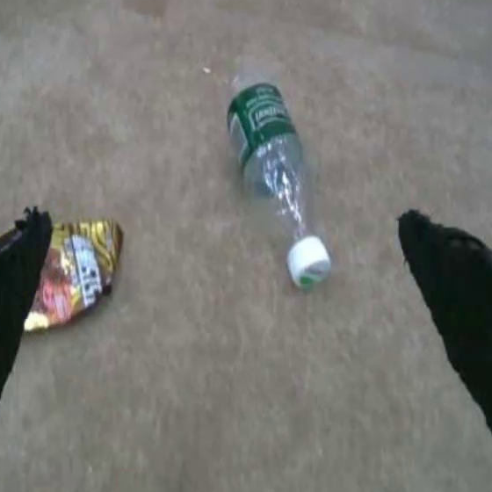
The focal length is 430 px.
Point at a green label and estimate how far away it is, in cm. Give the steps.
Pixel: (259, 119)
Opposite edges: (229, 134), (287, 111)
Apparent span = sqrt((287 - 229)^2 + (134 - 111)^2) = 62 px
True span ≈ 5.4 cm
Depth = focal length * true span / apparent span = 430 * 5.4 / 62 = 37.5 cm
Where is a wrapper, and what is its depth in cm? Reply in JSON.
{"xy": [83, 252], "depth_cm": 35.0}
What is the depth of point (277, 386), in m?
0.31
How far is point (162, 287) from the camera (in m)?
0.36
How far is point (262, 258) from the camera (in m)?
0.37
